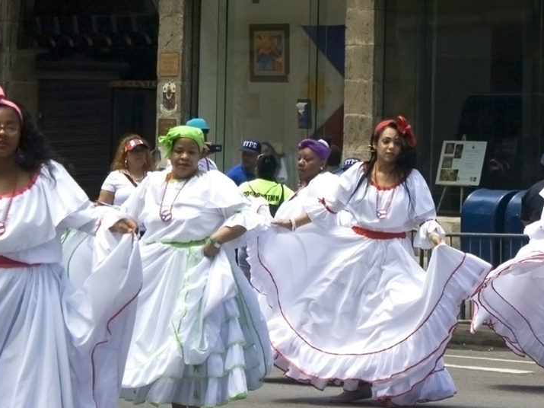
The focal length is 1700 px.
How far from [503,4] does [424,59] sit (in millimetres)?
1261

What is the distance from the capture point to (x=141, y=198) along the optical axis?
1006 cm

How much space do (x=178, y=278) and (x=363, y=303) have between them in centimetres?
176

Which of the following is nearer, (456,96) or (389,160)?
(389,160)

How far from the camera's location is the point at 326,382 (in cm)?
1096

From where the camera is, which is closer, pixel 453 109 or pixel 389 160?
pixel 389 160

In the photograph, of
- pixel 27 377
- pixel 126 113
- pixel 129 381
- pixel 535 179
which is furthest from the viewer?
pixel 126 113

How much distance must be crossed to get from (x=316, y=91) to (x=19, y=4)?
5660 mm

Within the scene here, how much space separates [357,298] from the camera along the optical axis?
1113 centimetres

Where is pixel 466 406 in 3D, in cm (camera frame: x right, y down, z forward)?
(124, 130, 1085)

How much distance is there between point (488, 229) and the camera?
685 inches

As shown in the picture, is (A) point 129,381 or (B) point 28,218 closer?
(B) point 28,218

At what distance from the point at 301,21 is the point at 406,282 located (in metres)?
10.5

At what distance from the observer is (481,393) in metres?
11.7

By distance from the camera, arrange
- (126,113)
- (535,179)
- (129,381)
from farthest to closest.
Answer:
(126,113), (535,179), (129,381)

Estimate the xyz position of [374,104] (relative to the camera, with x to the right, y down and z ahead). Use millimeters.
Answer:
(1210, -1169, 19985)

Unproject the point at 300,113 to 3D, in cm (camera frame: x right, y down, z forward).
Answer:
(35, -111, 2095)

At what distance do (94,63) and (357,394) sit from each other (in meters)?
13.5

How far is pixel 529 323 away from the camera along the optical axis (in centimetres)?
1190

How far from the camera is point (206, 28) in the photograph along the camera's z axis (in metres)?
22.1

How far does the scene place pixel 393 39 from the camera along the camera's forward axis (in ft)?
66.2

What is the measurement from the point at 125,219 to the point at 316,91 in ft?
42.9

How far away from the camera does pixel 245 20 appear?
2176cm
